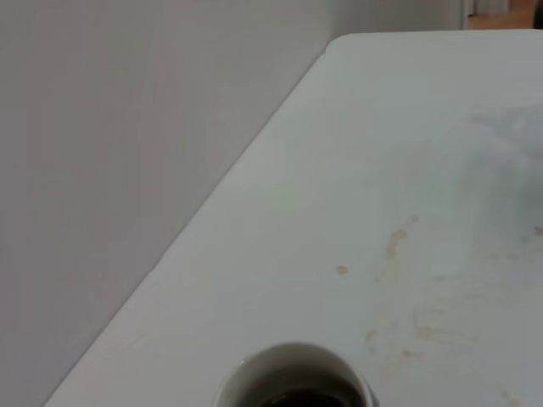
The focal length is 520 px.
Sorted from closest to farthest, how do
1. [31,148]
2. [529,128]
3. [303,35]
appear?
[31,148], [529,128], [303,35]

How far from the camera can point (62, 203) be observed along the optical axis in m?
0.37

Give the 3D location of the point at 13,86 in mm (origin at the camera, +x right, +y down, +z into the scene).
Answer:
(-156, -74, 322)

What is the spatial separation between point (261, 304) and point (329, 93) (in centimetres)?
30.8

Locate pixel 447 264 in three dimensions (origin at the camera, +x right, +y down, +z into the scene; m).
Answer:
(0.138, 0.045, 0.394)

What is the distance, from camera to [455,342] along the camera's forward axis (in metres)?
0.35

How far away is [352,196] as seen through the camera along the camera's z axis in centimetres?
47.6

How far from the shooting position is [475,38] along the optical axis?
0.63 meters

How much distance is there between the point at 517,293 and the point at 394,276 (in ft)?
0.27

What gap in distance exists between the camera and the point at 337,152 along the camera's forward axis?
0.53 meters

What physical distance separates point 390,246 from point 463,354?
10.8cm

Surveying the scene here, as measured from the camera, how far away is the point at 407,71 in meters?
0.61

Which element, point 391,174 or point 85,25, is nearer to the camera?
point 85,25

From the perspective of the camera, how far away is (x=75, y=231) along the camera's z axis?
0.39 metres

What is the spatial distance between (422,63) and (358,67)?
76 millimetres

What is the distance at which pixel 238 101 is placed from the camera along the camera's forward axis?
0.55 m

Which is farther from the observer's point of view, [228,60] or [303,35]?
[303,35]

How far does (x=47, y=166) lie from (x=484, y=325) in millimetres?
314

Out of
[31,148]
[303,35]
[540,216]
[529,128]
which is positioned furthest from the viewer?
[303,35]

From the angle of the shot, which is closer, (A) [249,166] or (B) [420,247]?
(B) [420,247]

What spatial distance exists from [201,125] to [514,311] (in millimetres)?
309

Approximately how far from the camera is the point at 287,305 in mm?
403

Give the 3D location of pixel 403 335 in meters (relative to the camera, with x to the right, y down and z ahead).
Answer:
(0.095, 0.090, 0.360)
